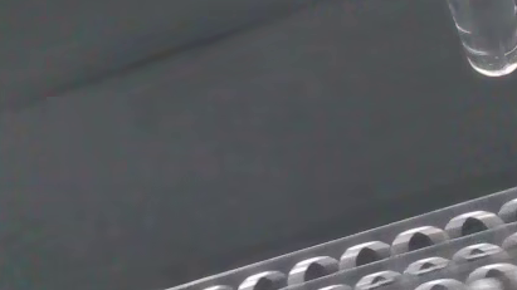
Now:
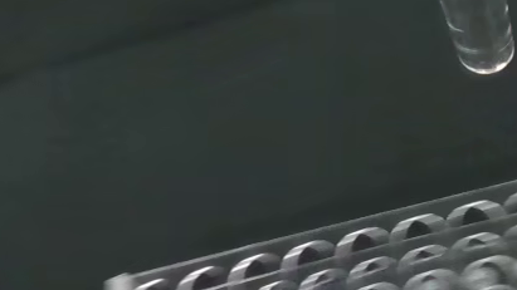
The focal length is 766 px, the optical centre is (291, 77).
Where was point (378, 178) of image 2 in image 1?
[338, 207]
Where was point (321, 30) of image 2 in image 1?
[283, 64]
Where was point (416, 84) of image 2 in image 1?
[375, 113]
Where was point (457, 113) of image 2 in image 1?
[413, 140]
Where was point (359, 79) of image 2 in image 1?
[320, 110]
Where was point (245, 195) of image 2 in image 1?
[211, 228]
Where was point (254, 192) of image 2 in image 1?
[220, 225]
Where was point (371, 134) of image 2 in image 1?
[332, 164]
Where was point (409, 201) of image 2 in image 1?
[368, 228]
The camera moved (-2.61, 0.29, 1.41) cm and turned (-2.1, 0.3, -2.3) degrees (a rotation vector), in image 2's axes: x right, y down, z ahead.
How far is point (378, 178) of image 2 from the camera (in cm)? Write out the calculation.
Same point in image 1: (338, 207)
Lens distortion: small
Without the rotation = (338, 207) rotated by (2.1, -0.3, 2.3) degrees = (329, 180)
Shift in x = 329 - 378 = -49 px
Pixels from centre = 329 - 291 = 38 px
Depth = (focal length * move right - pixels from centre * move ahead) / shift = (766 * (-2.61) - 38 * 1.41) / (-49) = (-1999.26 - 53.58) / (-49) = -2052.84 / (-49) = 41.9 cm
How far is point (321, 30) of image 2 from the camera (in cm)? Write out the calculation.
Same point in image 1: (283, 64)
Lens distortion: small
Without the rotation = (283, 64) rotated by (2.1, -0.3, 2.3) degrees = (280, 36)
Shift in x = 280 - 321 = -41 px
Pixels from centre = 280 - 291 = -11 px
Depth = (focal length * move right - pixels from centre * move ahead) / shift = (766 * (-2.61) - (-11) * 1.41) / (-41) = (-1999.26 - (-15.51)) / (-41) = -1983.75 / (-41) = 48.4 cm
